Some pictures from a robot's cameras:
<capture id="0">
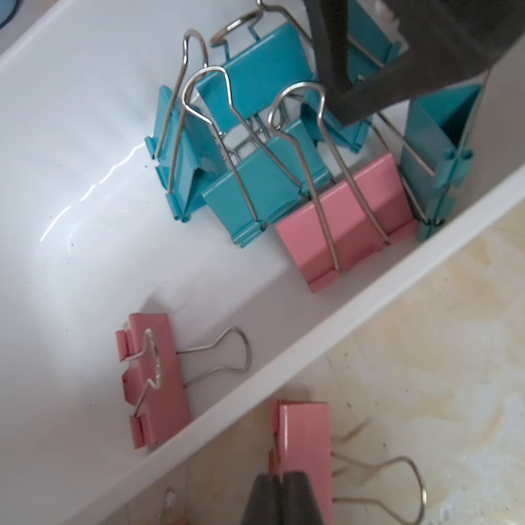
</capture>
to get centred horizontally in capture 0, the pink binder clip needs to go right.
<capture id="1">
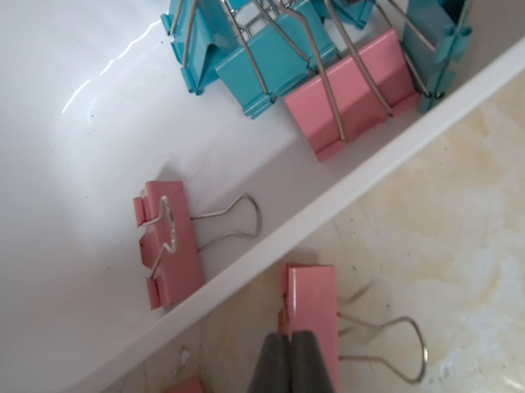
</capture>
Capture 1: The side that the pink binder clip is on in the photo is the left.
